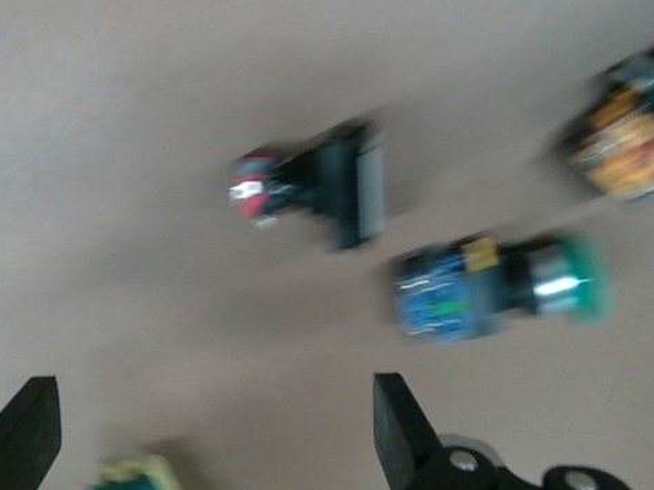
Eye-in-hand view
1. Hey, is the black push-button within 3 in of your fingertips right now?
no
